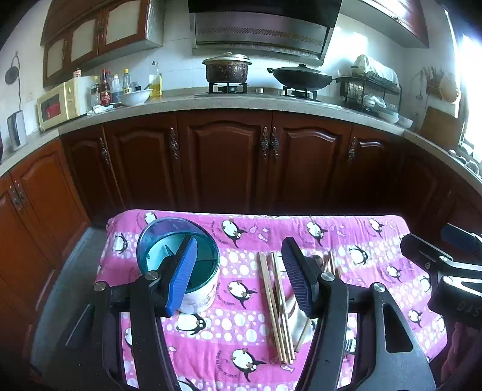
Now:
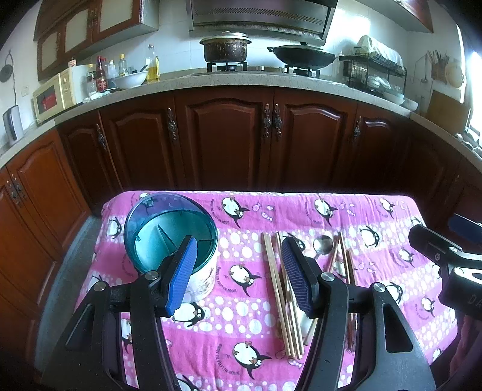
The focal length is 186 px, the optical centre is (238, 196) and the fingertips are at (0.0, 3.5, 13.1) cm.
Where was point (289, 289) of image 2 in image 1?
[282, 303]
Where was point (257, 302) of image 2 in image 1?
[253, 314]
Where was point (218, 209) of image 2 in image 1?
[218, 230]
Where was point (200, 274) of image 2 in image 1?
[203, 289]
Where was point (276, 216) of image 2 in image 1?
[271, 237]
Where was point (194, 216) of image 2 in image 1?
[198, 238]
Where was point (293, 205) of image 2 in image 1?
[287, 227]
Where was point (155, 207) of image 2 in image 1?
[162, 228]
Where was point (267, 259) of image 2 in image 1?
[263, 276]
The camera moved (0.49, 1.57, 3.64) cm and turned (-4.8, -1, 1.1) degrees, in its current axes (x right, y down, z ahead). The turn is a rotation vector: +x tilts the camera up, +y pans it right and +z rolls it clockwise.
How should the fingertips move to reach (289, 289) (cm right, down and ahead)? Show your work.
In image 1: (282, 303)
Lens distortion: too large to triangulate
Estimated depth ≈ 26.0 cm
Right of the camera ≈ 8.1 cm
Down from the camera ≈ 14.8 cm
Offset = (right, down, depth) − fingertips = (8.1, 14.8, 26.0) − (0.0, 3.5, 13.1) = (8.1, 11.3, 12.9) cm
Between the fingers? no
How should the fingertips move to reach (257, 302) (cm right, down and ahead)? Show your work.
In image 1: (253, 314)
Lens distortion: too large to triangulate
Estimated depth ≈ 25.5 cm
Right of the camera ≈ 3.0 cm
Down from the camera ≈ 16.6 cm
Offset = (right, down, depth) − fingertips = (3.0, 16.6, 25.5) − (0.0, 3.5, 13.1) = (3.0, 13.1, 12.4) cm
Between the fingers? no
